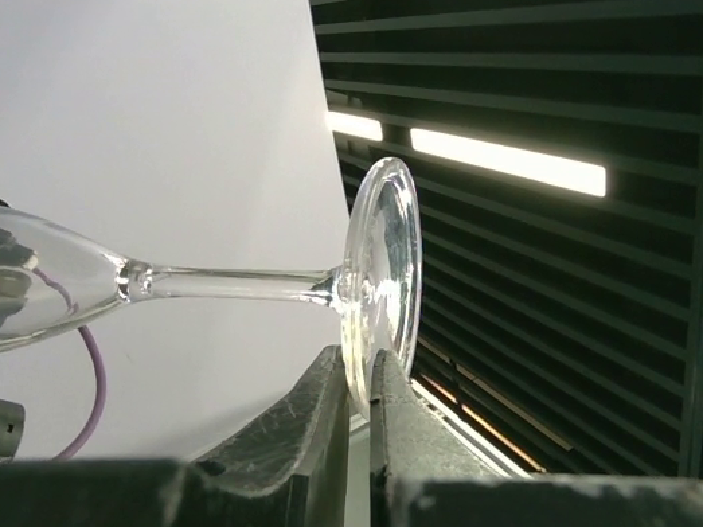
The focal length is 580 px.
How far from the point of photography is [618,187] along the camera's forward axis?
1.945 meters

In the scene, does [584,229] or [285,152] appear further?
[584,229]

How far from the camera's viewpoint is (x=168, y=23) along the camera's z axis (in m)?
0.707

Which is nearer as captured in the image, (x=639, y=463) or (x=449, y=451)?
(x=449, y=451)

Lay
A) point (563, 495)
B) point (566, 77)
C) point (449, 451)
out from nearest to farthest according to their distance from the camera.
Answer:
point (563, 495) < point (449, 451) < point (566, 77)

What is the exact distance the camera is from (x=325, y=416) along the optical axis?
0.310ft

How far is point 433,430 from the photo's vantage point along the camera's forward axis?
8.7 centimetres

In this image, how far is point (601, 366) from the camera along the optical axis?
235.5 cm

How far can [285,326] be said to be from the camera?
928mm

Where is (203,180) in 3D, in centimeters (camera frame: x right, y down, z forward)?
(-19.5, -10.9, 79.0)

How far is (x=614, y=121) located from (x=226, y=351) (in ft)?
4.931

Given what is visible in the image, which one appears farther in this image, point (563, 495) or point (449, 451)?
point (449, 451)

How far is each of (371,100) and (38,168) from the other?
2.739 meters

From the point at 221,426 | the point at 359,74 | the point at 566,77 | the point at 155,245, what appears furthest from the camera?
the point at 359,74

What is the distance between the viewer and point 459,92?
99.72 inches

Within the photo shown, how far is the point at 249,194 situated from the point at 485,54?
179.8 centimetres

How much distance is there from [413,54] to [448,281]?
1151mm

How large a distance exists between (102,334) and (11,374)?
113 mm

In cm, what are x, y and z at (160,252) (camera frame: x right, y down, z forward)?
(-25.3, -1.4, 79.0)

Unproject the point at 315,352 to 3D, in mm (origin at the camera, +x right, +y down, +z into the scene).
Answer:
(-60, 150, 976)

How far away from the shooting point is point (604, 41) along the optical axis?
1.837 m

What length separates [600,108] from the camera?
6.086 ft

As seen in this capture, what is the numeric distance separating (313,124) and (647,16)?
1.323 metres
